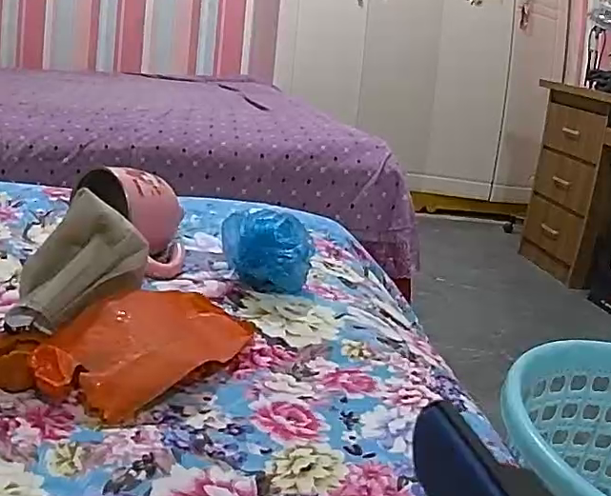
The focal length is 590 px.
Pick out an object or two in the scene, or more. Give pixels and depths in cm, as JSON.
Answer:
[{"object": "grey-green wrapper", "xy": [86, 251], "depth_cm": 30.2}, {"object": "crumpled blue plastic bag", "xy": [267, 247], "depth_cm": 40.5}, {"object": "orange plastic bag", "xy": [143, 347], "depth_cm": 28.6}]

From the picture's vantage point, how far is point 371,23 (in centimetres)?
248.4

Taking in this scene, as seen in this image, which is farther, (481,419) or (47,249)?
(481,419)

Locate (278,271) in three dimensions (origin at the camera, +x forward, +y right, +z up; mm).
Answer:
(404, -18, -16)

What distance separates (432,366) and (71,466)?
0.736 ft

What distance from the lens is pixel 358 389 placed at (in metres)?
0.33

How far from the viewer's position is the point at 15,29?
2.60 metres

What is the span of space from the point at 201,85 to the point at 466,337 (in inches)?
52.98

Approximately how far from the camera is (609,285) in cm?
193.8

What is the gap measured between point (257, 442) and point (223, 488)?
1.35 inches

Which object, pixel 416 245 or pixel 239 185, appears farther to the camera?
pixel 416 245

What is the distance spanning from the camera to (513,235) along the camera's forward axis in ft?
8.73

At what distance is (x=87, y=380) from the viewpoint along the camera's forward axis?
25.8cm

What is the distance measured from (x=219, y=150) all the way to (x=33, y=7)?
7.101ft

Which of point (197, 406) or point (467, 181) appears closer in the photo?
point (197, 406)

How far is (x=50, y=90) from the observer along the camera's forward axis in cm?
156.2

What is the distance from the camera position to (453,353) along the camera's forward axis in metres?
1.49

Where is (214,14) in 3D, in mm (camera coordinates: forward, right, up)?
(2868, -433, 1215)
